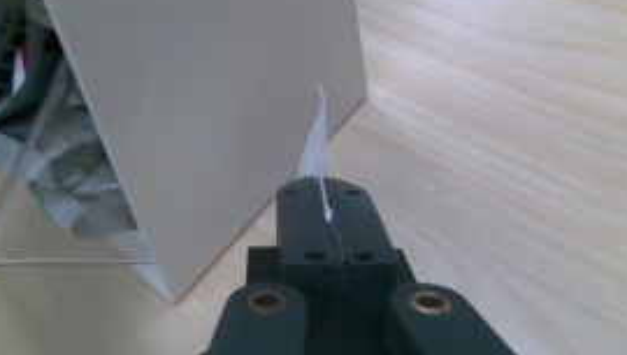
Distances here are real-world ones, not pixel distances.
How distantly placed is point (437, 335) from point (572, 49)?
0.202 metres

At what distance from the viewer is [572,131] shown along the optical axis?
0.204 metres

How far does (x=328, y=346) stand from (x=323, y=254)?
16mm

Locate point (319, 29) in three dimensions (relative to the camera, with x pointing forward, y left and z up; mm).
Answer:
(185, -2, 54)

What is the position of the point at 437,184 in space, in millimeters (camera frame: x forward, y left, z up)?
(202, -48, -3)

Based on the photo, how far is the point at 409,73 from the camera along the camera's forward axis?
0.781ft

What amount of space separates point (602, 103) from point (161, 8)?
0.174m

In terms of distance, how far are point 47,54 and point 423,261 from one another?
157mm

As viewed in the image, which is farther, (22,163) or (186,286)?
(186,286)

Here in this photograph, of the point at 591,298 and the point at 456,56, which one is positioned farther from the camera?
the point at 456,56

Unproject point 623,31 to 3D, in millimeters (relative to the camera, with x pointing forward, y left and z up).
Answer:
(228, -132, 63)

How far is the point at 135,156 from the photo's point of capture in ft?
0.468

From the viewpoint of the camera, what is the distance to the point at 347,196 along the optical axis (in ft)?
0.377

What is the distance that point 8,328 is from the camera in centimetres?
20.2

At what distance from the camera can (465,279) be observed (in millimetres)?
179

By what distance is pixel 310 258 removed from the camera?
0.087 meters

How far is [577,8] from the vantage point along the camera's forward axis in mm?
241

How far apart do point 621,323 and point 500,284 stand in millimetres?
36

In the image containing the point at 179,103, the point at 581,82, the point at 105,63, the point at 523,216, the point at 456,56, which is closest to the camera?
the point at 105,63

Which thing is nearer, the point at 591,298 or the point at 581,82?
the point at 591,298

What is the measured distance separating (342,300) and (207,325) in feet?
0.383

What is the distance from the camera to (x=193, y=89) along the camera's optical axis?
14.9 cm

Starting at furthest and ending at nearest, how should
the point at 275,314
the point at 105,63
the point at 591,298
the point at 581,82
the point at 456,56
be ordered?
the point at 456,56, the point at 581,82, the point at 591,298, the point at 105,63, the point at 275,314
